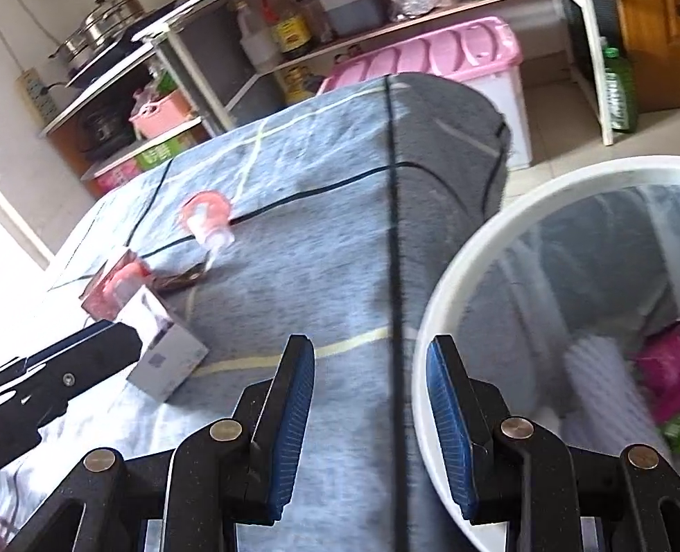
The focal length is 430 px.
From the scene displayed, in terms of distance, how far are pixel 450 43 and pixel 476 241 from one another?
95.5cm

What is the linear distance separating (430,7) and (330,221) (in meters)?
1.029

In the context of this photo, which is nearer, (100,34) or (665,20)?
(665,20)

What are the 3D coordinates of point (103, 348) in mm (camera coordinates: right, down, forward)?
(-99, 32, 157)

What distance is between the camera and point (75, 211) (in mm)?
1411

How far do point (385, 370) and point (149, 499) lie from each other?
146 mm

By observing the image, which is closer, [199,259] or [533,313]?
[533,313]

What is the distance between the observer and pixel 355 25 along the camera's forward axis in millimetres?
1115

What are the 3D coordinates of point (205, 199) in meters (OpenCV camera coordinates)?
(-0.116, -0.065, 0.351)

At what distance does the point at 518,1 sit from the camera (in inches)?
39.32

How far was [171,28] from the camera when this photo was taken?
947 millimetres

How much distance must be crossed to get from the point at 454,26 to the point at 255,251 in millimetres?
1080

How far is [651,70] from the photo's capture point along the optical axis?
2.710 feet

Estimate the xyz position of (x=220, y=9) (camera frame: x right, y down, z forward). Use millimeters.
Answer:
(-412, -873, 1177)

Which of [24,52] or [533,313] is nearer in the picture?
[533,313]

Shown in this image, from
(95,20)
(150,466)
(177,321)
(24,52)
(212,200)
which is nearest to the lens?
(150,466)

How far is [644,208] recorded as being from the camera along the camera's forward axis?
0.708ft

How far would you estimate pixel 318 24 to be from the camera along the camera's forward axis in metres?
1.167

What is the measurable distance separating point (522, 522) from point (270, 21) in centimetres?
138.0

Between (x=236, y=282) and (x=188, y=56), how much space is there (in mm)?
994

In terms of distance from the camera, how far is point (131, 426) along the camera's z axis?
25.8 centimetres

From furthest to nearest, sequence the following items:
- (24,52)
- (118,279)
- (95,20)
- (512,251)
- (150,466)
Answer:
1. (24,52)
2. (95,20)
3. (118,279)
4. (512,251)
5. (150,466)

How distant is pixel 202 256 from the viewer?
14.28 inches
